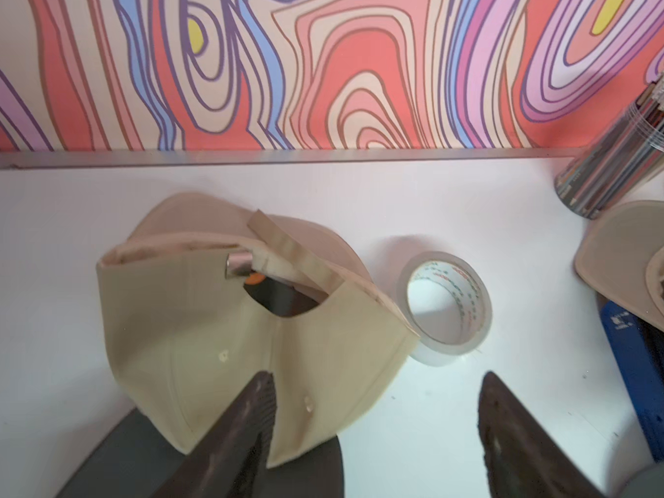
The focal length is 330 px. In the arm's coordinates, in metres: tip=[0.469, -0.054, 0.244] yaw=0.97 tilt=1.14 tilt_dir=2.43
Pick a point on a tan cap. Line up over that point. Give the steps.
Tan cap: pixel (215, 321)
Where the gripper would land: (315, 439)
Gap right in the image ≈ -0.083 m
Gap up in the image ≈ 0.069 m
Image right, in the arm's axes = (cos(yaw), sin(yaw)) = (cos(0.97), sin(0.97)) = (0.565, 0.825)
Image up, in the arm's axes = (-sin(yaw), cos(yaw)) = (-0.825, 0.565)
Move = gap right × image right + gap up × image up = -0.083 × (0.565, 0.825) + 0.069 × (-0.825, 0.565) = (-0.104, -0.029) m
Target = tip + move = (0.469, -0.054) + (-0.104, -0.029) = (0.365, -0.083) m
Length of the move = √((-0.104)² + (-0.029)²) = 0.108 m
Lined up already (within 0.02 m)? 0.108 ≥ 0.02, so no
